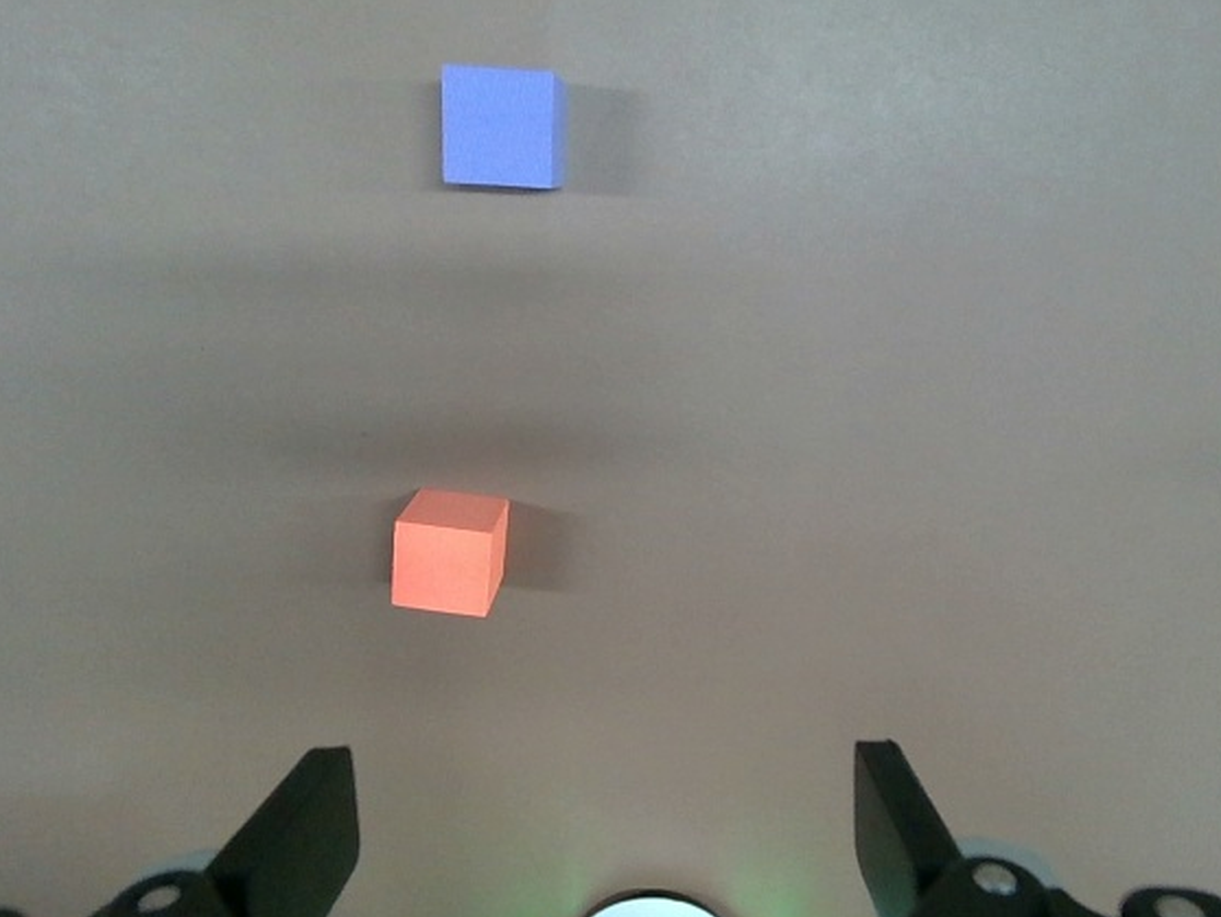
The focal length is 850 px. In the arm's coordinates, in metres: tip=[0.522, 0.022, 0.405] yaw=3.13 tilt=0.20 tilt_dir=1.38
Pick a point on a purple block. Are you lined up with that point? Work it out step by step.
Purple block: at (499, 125)
Where the gripper would land: (659, 352)
Offset right in the picture ≈ -0.082 m
Offset up in the picture ≈ 0.135 m
Picture right, in the arm's axes = (cos(yaw), sin(yaw)) = (cos(3.13), sin(3.13)) = (-1.000, 0.012)
Picture up, in the arm's axes = (-sin(yaw), cos(yaw)) = (-0.012, -1.000)
Move = offset right * picture right + offset up * picture up = -0.082 * (-1.000, 0.012) + 0.135 * (-0.012, -1.000) = (0.080, -0.136) m
New position = tip + move = (0.522, 0.022) + (0.080, -0.136) = (0.602, -0.114) m
Distance to move = sqrt(0.080^2 + (-0.136)^2) = 0.158 m
Lined up (within 0.02 m)? 0.158 >= 0.02, so no
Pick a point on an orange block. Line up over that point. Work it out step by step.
Orange block: at (449, 550)
Where the gripper would land: (659, 352)
Offset right in the picture ≈ -0.132 m
Offset up in the picture ≈ -0.113 m
Picture right, in the arm's axes = (cos(yaw), sin(yaw)) = (cos(3.13), sin(3.13)) = (-1.000, 0.012)
Picture up, in the arm's axes = (-sin(yaw), cos(yaw)) = (-0.012, -1.000)
Move = offset right * picture right + offset up * picture up = -0.132 * (-1.000, 0.012) + (-0.113) * (-0.012, -1.000) = (0.133, 0.111) m
New position = tip + move = (0.522, 0.022) + (0.133, 0.111) = (0.655, 0.133) m
Distance to move = sqrt(0.133^2 + 0.111^2) = 0.173 m
Already lined up (within 0.02 m)? 0.173 >= 0.02, so no
